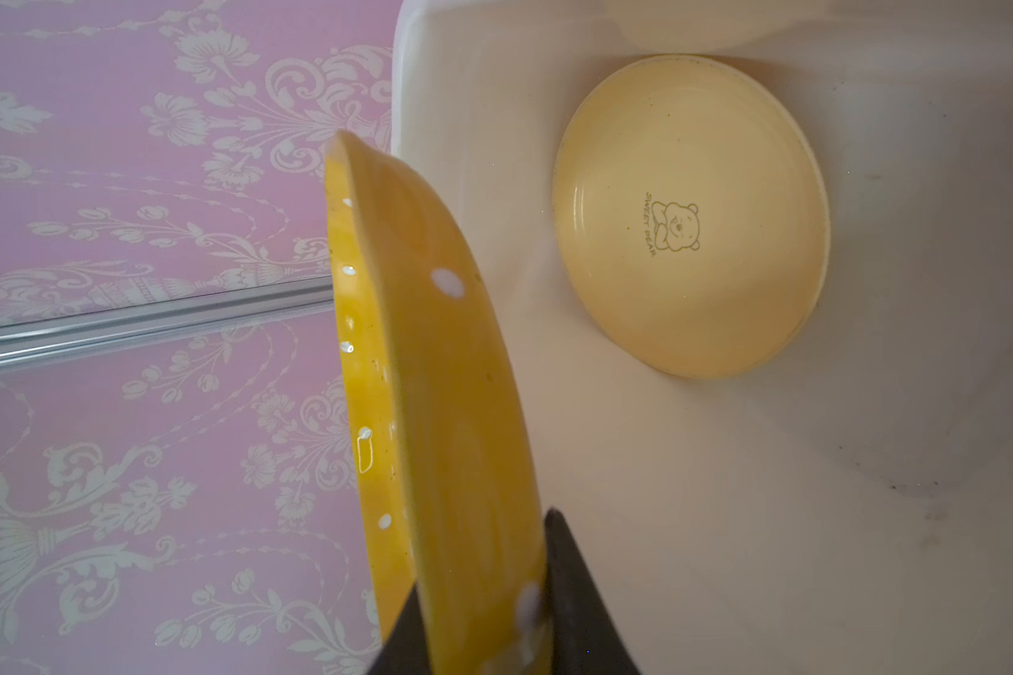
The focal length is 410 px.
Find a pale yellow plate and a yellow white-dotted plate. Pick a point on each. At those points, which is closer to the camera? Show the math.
Pale yellow plate: at (687, 182), depth: about 25.5 cm
Yellow white-dotted plate: at (449, 499), depth: about 6.6 cm
Depths: 6.6 < 25.5
Closer: yellow white-dotted plate
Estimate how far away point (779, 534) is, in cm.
20.1
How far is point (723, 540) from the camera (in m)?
0.199
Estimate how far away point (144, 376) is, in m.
0.515
